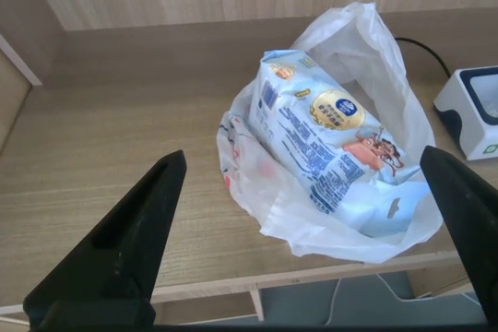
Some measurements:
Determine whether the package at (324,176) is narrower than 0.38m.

Yes.

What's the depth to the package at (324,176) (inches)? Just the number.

11.5

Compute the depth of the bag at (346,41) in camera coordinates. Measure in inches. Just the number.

16.4

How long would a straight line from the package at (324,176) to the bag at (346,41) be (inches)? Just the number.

9.1

